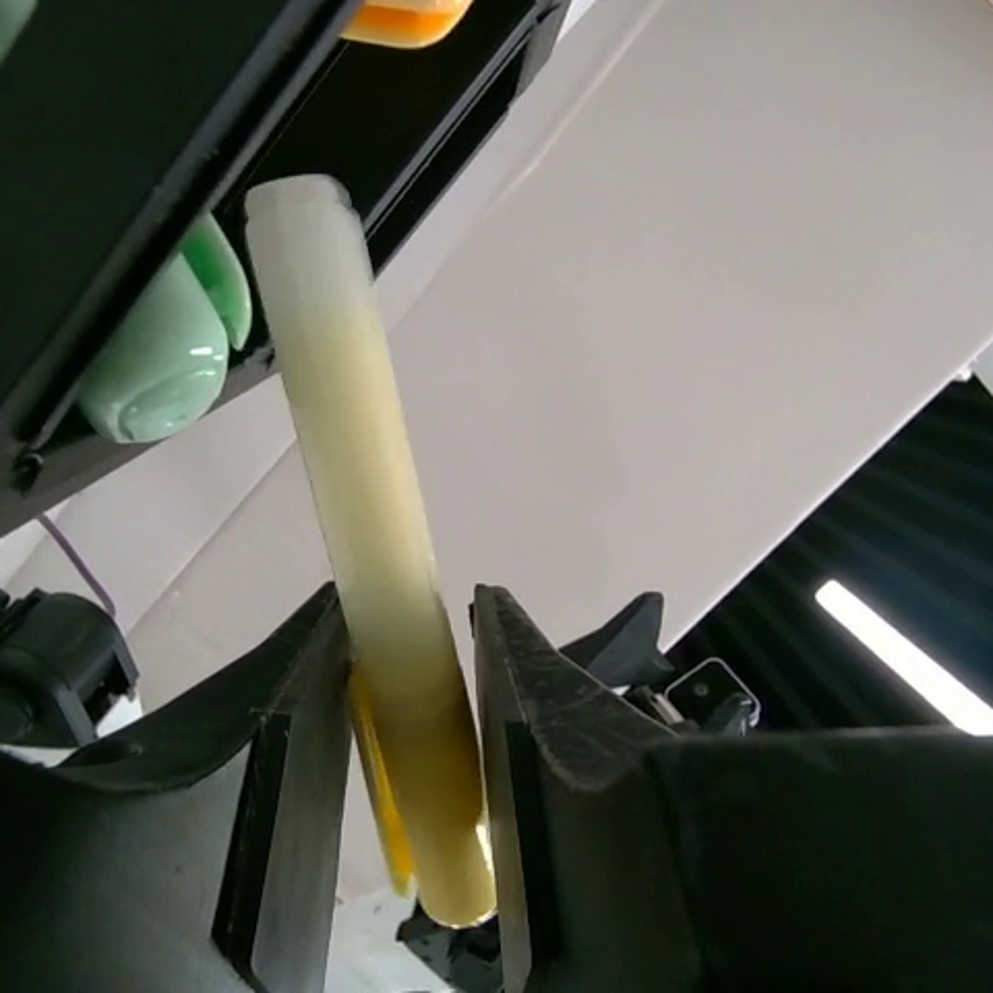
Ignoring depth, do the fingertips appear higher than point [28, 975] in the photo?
Yes.
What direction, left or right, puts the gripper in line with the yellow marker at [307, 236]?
Left, as far as I can tell.
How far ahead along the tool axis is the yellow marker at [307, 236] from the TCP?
Approximately 2.0cm.
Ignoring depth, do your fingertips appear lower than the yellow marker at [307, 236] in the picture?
Yes.
